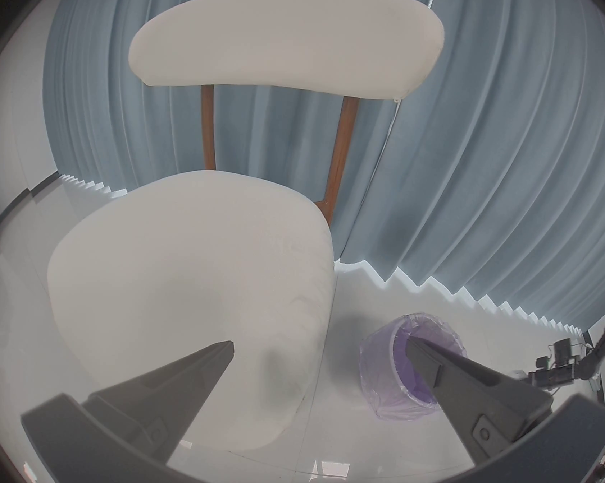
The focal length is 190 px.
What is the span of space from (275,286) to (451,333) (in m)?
0.482

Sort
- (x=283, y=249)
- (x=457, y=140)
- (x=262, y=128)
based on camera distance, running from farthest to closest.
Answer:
(x=262, y=128) > (x=457, y=140) > (x=283, y=249)

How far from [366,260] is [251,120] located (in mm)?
734

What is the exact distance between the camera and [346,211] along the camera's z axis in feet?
2.026

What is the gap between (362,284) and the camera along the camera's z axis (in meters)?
0.752

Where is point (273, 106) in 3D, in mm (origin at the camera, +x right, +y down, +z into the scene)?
(-89, -396, 475)

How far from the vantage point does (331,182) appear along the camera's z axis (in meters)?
0.366

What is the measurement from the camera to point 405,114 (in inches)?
15.42

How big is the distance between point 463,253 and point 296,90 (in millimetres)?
894

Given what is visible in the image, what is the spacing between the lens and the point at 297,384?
0.394ft

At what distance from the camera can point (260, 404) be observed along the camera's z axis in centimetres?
10.3

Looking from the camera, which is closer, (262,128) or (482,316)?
(262,128)

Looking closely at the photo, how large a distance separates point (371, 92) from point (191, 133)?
70.8cm

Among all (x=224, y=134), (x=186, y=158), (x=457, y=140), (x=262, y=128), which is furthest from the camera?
(x=186, y=158)

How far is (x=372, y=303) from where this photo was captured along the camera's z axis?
2.253ft

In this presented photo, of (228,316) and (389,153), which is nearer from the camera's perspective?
(228,316)

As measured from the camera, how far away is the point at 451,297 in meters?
0.749

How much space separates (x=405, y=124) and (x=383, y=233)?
416 millimetres

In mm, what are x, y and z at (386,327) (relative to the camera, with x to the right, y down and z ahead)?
(199, 205, 389)

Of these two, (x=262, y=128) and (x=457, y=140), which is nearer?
(x=457, y=140)

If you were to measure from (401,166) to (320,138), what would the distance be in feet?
0.874

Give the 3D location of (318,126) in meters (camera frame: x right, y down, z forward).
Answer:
(0.043, -0.335, 0.492)

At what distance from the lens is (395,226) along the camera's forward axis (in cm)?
64.4
